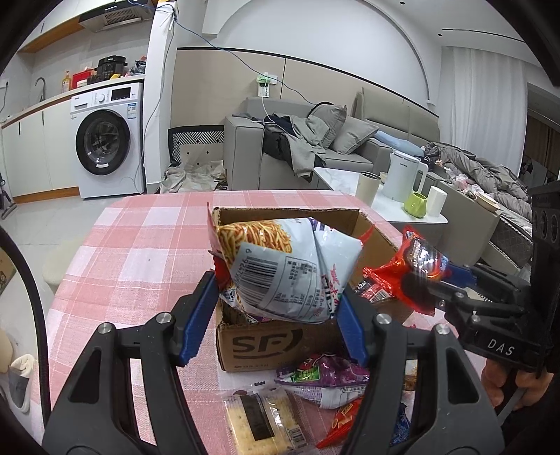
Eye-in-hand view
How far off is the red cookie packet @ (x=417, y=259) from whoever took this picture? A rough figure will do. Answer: 0.13 meters
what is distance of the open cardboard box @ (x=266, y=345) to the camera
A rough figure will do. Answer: 0.14 meters
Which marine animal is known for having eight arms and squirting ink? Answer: The octopus
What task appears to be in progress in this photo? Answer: Packets are being moved into or out of a cardboard box using grippers.
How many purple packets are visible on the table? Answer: There is one purple packet.
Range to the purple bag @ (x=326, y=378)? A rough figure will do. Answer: 0.14 meters
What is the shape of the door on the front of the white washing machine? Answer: Round
